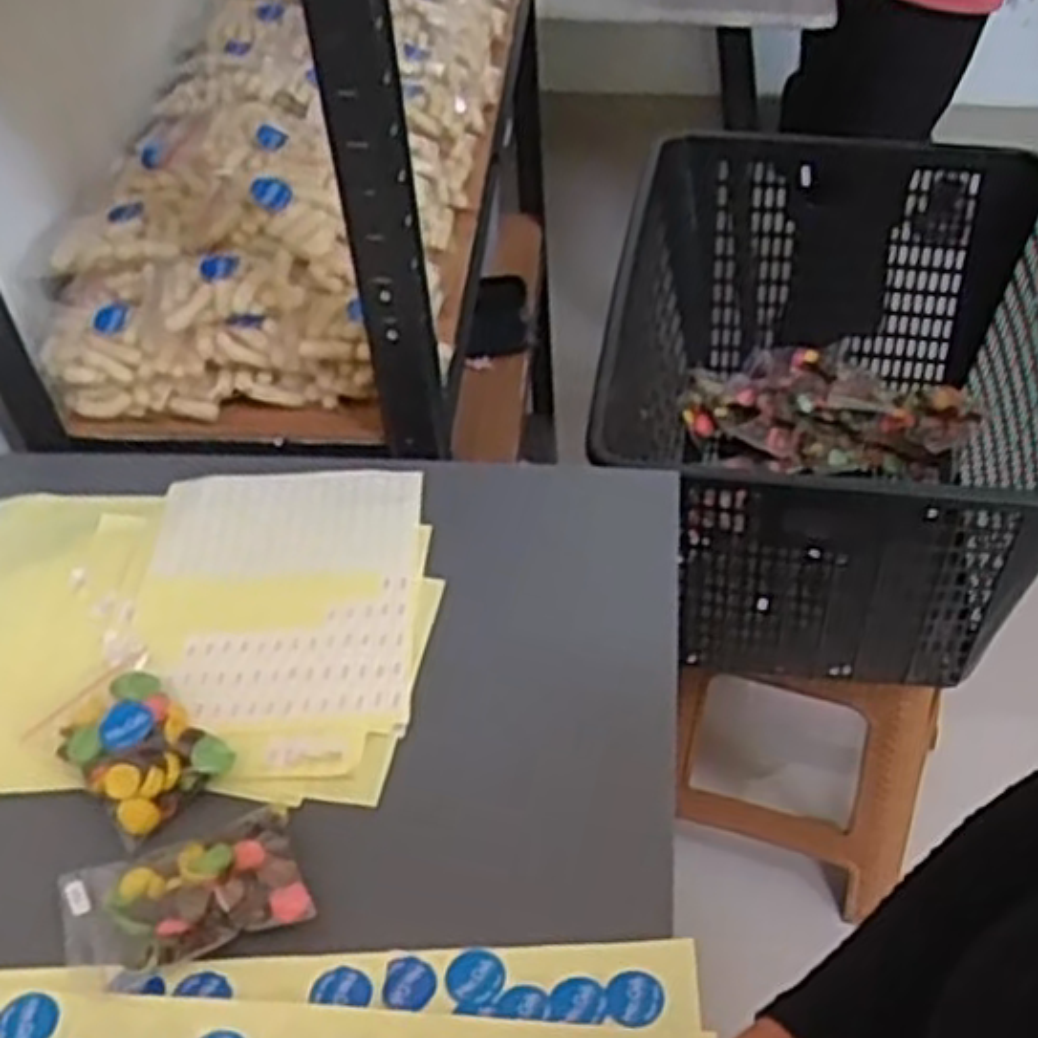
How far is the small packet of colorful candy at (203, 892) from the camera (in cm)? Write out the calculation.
Edge pixels: (62, 939), (296, 861)
Actual size ≈ 12.1 cm
Size in pixels = √((296 - 62)² + (939 - 861)²) = 247 px
Focal length ≈ 1210 px
Distance from the camera = focal length × actual size / size in pixels = 1210 × 12.1 / 247 = 59.3 cm
